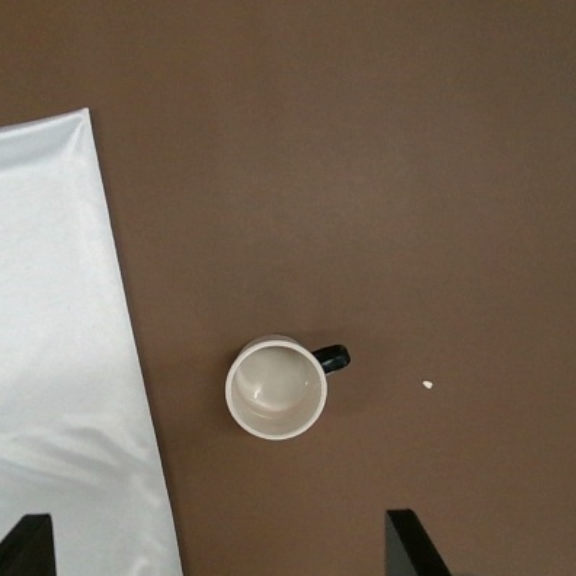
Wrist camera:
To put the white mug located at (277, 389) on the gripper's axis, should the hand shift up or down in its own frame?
down
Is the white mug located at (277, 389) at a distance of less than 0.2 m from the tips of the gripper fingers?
no
